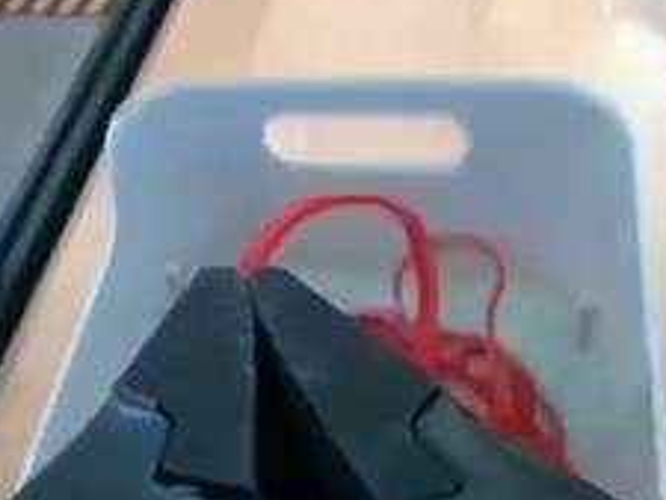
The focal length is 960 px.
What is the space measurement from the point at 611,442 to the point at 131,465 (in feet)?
0.758

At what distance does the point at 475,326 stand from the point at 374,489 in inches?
9.64

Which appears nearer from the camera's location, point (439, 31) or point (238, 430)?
point (238, 430)

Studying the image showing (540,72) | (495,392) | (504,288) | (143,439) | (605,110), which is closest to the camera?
(143,439)

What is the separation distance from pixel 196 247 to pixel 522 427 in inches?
4.38

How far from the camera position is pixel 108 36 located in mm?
433

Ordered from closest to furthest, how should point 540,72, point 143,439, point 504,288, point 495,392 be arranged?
point 143,439, point 495,392, point 504,288, point 540,72

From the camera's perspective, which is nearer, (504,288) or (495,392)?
(495,392)

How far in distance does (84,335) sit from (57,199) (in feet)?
0.412

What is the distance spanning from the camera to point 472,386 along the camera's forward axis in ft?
0.944

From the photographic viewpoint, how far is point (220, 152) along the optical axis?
0.293m

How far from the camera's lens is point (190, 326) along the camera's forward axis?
88 millimetres

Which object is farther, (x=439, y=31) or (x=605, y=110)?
(x=439, y=31)

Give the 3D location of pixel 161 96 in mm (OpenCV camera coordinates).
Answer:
(-50, -44, 274)

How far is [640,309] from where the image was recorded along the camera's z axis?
0.225 metres

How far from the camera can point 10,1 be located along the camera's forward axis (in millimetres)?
1909

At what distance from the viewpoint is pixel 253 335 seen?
0.284 ft

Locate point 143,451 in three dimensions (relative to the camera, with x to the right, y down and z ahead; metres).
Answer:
(-0.013, 0.014, 0.065)

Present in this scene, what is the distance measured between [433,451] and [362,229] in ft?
0.787

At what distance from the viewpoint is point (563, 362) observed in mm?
297

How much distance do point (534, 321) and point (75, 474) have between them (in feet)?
0.831

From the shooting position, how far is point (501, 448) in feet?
0.232

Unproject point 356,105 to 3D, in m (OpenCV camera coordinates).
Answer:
(0.006, -0.041, 0.273)
